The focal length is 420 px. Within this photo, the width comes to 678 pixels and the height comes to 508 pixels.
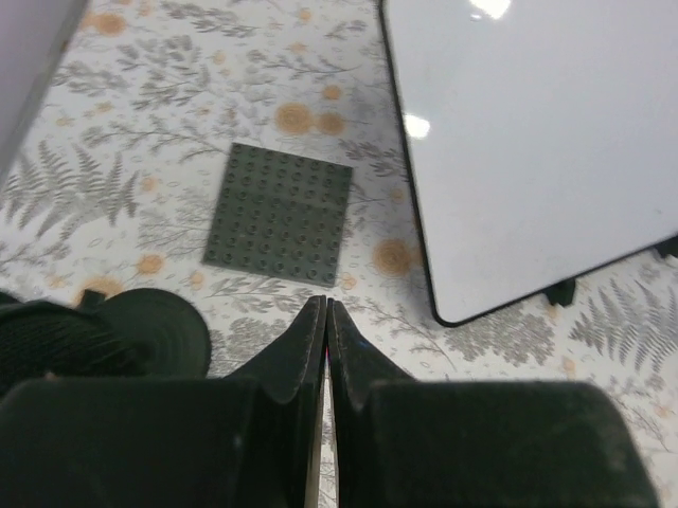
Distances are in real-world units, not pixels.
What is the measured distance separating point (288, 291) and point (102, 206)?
0.197 m

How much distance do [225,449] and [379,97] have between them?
481 millimetres

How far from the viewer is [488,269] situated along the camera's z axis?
1.264 feet

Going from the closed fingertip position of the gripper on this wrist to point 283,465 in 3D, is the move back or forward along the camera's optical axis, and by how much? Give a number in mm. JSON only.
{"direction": "back", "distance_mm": 95}

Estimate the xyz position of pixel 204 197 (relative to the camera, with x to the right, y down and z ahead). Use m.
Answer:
(-0.125, -0.060, 0.412)

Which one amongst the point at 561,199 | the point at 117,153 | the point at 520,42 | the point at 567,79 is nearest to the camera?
the point at 520,42

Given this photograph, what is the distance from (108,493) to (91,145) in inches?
18.07

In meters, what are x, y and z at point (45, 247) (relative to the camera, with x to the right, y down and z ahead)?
(-0.264, -0.010, 0.380)

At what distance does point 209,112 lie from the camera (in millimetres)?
434

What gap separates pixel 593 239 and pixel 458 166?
17.9 cm

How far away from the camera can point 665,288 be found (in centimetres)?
45.9

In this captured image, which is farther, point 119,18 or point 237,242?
point 119,18

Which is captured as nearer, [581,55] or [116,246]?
[581,55]

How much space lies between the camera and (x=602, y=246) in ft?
1.360

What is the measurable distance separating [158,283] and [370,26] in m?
0.377

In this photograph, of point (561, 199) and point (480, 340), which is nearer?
point (561, 199)

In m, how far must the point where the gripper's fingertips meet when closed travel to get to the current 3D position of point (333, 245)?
0.263

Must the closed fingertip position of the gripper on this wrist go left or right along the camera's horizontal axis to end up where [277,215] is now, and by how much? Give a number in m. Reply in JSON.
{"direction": "left", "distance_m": 0.051}

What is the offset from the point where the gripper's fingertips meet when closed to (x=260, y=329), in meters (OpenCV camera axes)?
(-0.065, 0.049, 0.239)

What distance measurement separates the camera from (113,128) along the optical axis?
41.7cm

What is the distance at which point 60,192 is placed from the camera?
39.4 centimetres

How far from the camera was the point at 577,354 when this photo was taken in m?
0.426

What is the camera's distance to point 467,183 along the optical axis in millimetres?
349

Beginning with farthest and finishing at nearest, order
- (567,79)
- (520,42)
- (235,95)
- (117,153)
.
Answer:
(235,95)
(117,153)
(567,79)
(520,42)

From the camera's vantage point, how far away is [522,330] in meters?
0.424

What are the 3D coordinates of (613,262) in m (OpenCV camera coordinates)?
(0.295, 0.005, 0.428)

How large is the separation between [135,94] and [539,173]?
0.405 m
